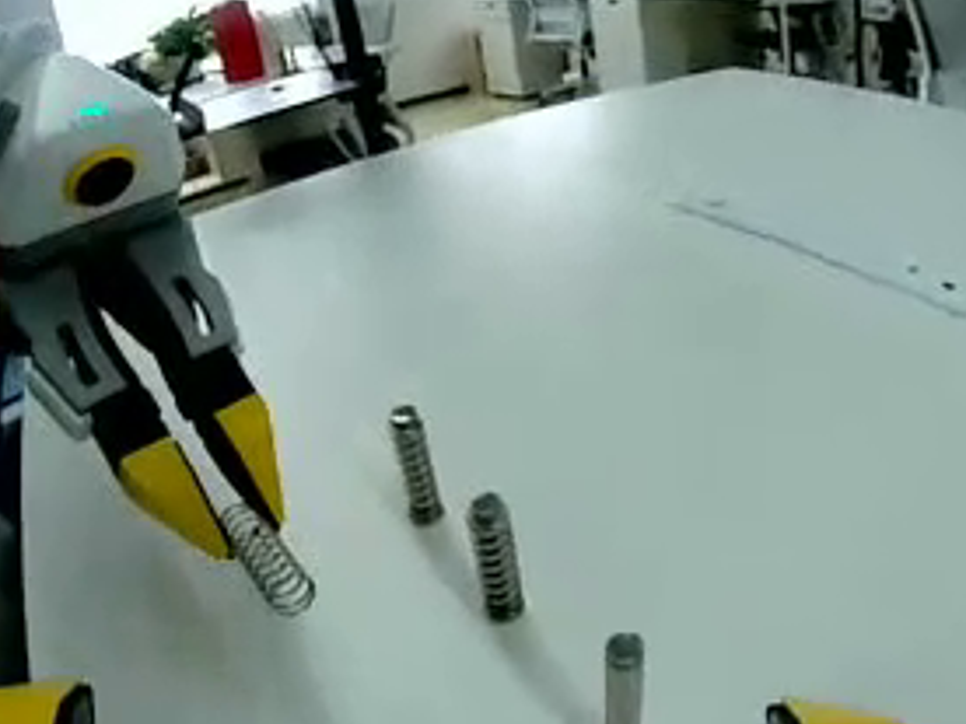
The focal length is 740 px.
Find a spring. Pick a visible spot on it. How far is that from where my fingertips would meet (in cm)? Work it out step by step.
Where the fingertips would meet: pixel (427, 692), depth ≈ 12.5 cm
Spring: pixel (285, 585), depth ≈ 25.0 cm
Forward = object depth − fingertip depth = 25.0 − 12.5 = 12.5 cm
Right of the fingertips ≈ -4.6 cm
Down from the fingertips ≈ 2.0 cm
Total distance = √(forward² + right² + down²) = √(12.5² + (-4.6)² + 2.0²) = 13.5 cm
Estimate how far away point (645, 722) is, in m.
0.227
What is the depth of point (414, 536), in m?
0.334
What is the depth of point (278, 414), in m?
0.449
